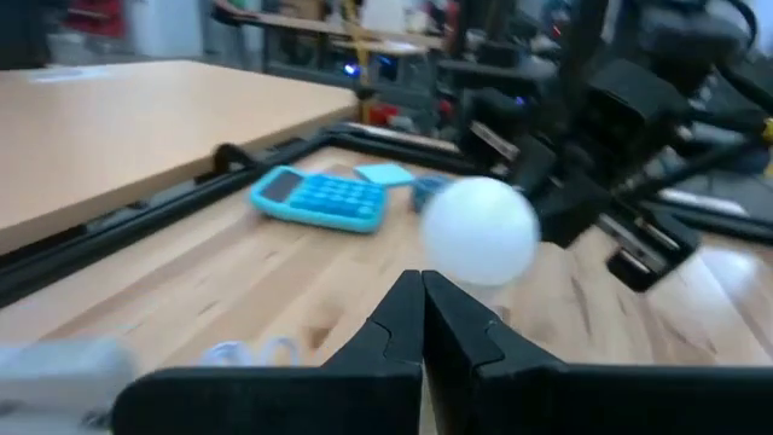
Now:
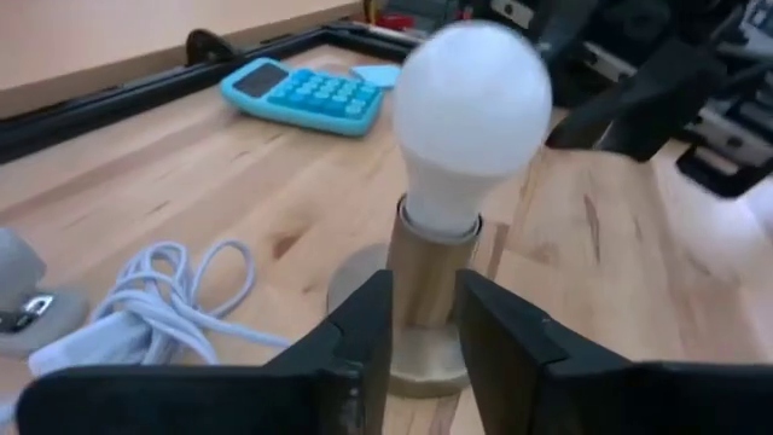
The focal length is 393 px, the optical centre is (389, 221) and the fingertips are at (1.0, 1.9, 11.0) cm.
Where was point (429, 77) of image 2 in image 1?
[449, 219]
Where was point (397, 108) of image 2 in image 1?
[425, 233]
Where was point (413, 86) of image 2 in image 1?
[438, 224]
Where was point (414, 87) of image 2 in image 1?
[439, 225]
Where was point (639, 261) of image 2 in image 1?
[625, 333]
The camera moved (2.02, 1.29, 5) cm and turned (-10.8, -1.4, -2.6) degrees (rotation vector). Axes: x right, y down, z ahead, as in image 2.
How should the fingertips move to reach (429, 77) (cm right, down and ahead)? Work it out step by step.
In image 1: (449, 219)
Lens distortion: small
With the camera's turn undone = (449, 219) rotated by (10.8, 1.4, 2.6) degrees = (462, 147)
Parallax in y = 147 - 77 = 70 px
Pixels from centre = 147 - 221 = -74 px
Depth = (focal length · move down - pixels from centre · move ahead) / parallax = (393 · 1.29 - (-74) · 5) / 70 = (506.97 - (-370)) / 70 = 876.97 / 70 = 12.5 cm
Right of the camera = (x - centre x) · depth / focal length = (429 - 389) · 12.5 / 393 = 1.3 cm
Down from the camera = (y - centre y) · depth / focal length = (77 - 221) · 12.5 / 393 = -4.6 cm
From the fingertips = (right, down, depth) - fingertips = (1.3, -4.6, 12.5) - (1.0, 1.9, 11.0) = (0.3, -6.5, 1.5) cm
Between the fingers? no
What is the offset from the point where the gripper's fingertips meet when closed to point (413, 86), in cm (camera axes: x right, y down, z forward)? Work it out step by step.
In image 1: (438, 224)
Lens distortion: small
With the camera's turn undone = (438, 224) rotated by (10.8, 1.4, 2.6) degrees = (450, 152)
Parallax in y = 152 - 86 = 66 px
Pixels from centre = 152 - 221 = -69 px
Depth = (focal length · move down - pixels from centre · move ahead) / parallax = (393 · 1.29 - (-69) · 5) / 66 = (506.97 - (-345)) / 66 = 851.97 / 66 = 12.9 cm
Right of the camera = (x - centre x) · depth / focal length = (413 - 389) · 12.9 / 393 = 0.8 cm
Down from the camera = (y - centre y) · depth / focal length = (86 - 221) · 12.9 / 393 = -4.4 cm
From the fingertips = (right, down, depth) - fingertips = (0.8, -4.4, 12.9) - (1.0, 1.9, 11.0) = (-0.2, -6.3, 1.9) cm
Between the fingers? no
